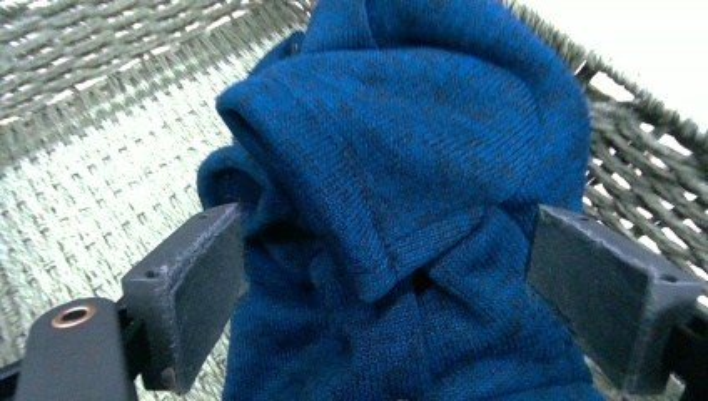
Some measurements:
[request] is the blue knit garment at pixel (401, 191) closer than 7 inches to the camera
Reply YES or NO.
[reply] YES.
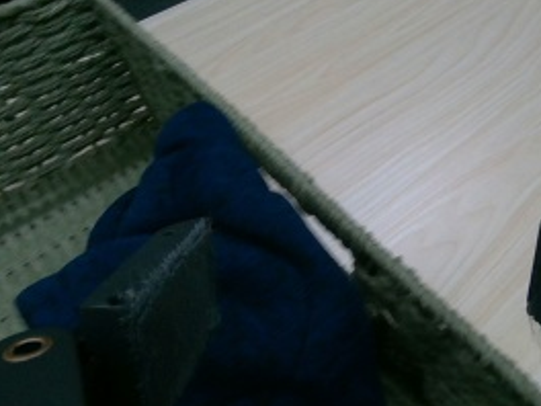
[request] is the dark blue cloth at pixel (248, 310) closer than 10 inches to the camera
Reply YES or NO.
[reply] YES.
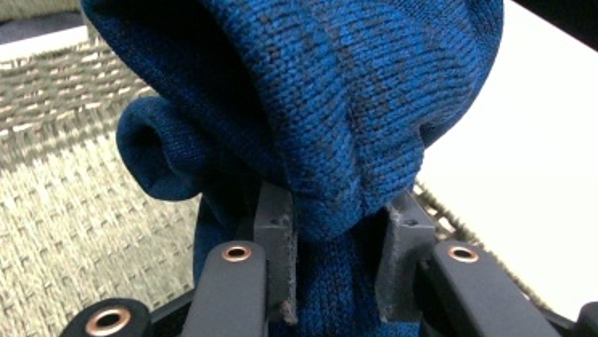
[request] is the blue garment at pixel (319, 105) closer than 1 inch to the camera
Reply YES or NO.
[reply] NO.
